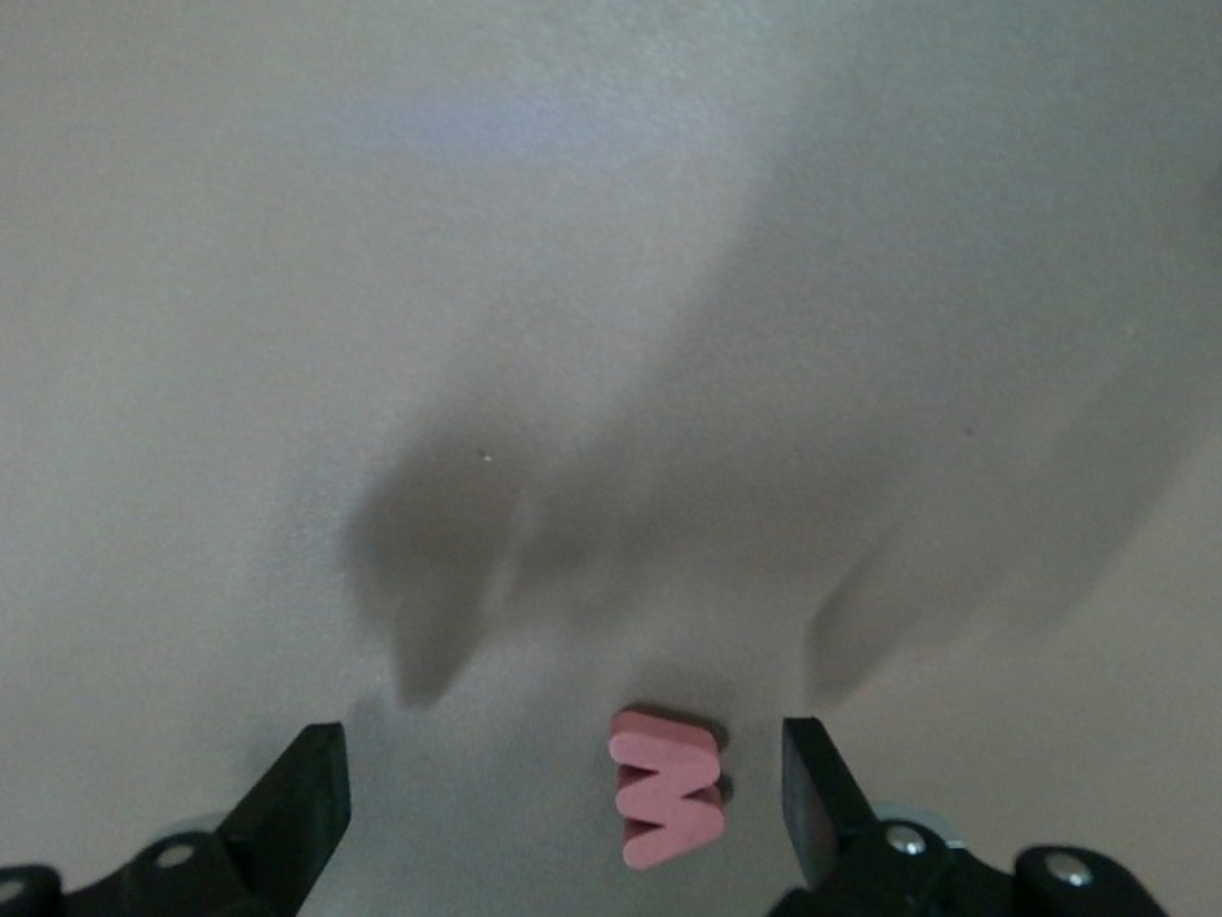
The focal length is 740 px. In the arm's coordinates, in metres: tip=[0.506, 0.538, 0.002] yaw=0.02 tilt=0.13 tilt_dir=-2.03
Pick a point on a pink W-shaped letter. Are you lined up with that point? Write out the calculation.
Pink W-shaped letter: pixel (667, 789)
Spot straight below the gripper: (568, 719)
Error right in the image: about 0.023 m
Error up in the image: about -0.012 m
Image right, in the arm's axes = (cos(yaw), sin(yaw)) = (cos(0.02), sin(0.02)) = (1.000, 0.020)
Image up, in the arm's axes = (-sin(yaw), cos(yaw)) = (-0.020, 1.000)
Move = error right * image right + error up * image up = 0.023 * (1.000, 0.020) + (-0.012) * (-0.020, 1.000) = (0.023, -0.012) m
Target = tip + move = (0.506, 0.538) + (0.023, -0.012) = (0.529, 0.526) m
Length of the move = sqrt(0.023^2 + (-0.012)^2) = 0.026 m
Lined up (within 0.02 m)? 0.026 >= 0.02, so no
